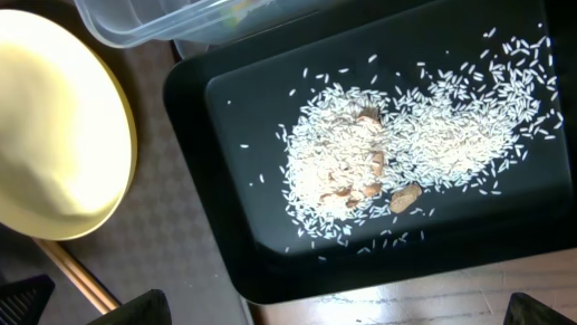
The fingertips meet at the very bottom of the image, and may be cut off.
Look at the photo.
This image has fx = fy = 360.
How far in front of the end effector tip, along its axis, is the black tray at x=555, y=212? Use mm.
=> 163
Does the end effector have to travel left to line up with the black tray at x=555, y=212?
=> No.
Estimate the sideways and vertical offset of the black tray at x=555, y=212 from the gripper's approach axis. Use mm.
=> right 162, then down 53
